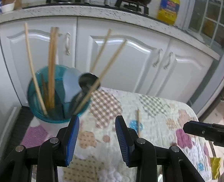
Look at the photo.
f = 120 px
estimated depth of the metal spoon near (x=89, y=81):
195mm
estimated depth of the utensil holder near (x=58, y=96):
236mm
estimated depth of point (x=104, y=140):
273mm
